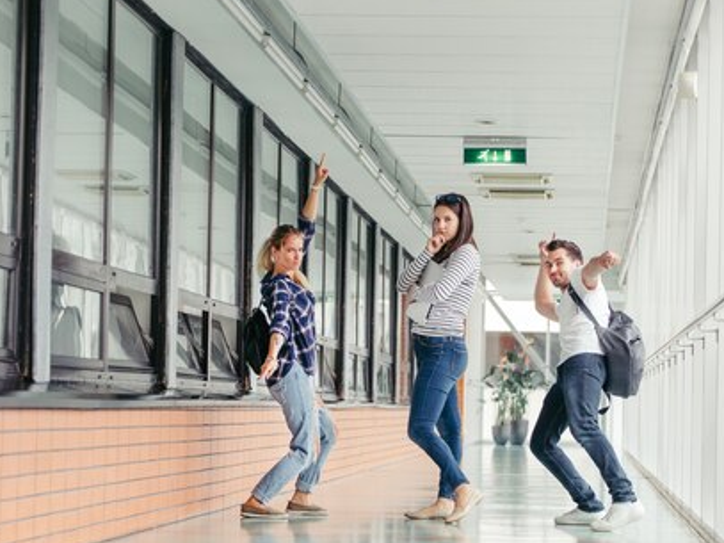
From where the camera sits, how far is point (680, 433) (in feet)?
30.8

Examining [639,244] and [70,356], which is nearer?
[70,356]

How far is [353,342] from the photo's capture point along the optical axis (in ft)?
47.2

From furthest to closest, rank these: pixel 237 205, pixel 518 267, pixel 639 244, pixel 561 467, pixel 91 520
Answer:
pixel 518 267, pixel 639 244, pixel 237 205, pixel 561 467, pixel 91 520

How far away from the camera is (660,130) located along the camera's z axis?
1140cm

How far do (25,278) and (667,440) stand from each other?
636 centimetres

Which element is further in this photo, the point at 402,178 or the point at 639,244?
the point at 639,244

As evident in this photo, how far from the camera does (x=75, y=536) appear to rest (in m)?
5.70

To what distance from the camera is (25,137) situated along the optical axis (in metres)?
5.67

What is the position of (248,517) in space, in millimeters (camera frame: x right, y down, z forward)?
(-554, 1196, 7332)

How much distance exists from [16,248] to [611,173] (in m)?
9.19

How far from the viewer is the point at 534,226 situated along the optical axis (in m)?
17.3

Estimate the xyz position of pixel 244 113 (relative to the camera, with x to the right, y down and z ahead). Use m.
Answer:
(-0.74, -0.99, 9.51)

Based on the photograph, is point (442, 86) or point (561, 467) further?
point (442, 86)

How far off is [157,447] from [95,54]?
176cm

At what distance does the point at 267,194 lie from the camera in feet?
33.6

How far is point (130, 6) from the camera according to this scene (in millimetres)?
7171

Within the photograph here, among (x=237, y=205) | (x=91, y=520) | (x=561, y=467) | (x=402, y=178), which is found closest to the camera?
(x=91, y=520)

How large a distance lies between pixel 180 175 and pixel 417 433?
2028mm

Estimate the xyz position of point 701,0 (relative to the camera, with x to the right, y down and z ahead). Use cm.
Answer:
(177, -141, 779)

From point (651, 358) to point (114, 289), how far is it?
6.56 m

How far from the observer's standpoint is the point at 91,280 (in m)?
6.52

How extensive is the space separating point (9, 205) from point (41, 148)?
0.27 m
